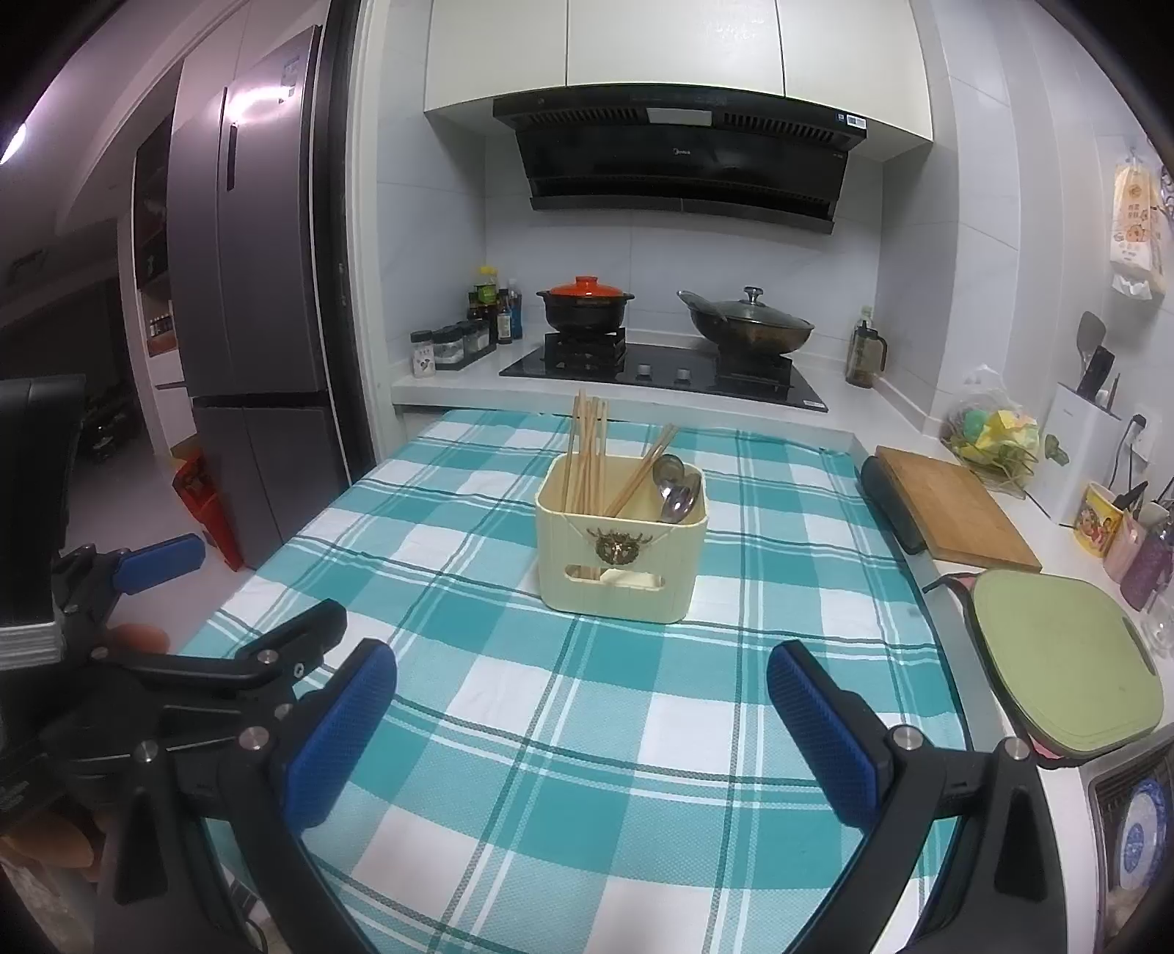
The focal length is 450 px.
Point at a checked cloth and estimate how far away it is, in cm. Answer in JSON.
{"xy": [560, 783], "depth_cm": 29.8}
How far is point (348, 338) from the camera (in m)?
0.849
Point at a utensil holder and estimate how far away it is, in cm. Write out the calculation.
Pixel: (646, 581)
Edges: (537, 535), (701, 545)
Apparent size = √((701 − 537)² + (545 − 535)²) = 164 px
Physical size ≈ 15.1 cm
Depth = focal length × physical size ÷ apparent size = 450 × 15.1 ÷ 164 = 41.4 cm
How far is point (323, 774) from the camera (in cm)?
6.9
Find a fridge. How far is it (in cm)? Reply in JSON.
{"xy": [258, 369], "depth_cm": 98.4}
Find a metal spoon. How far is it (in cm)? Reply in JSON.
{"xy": [679, 505], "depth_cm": 45.6}
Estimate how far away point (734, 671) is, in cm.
38.9
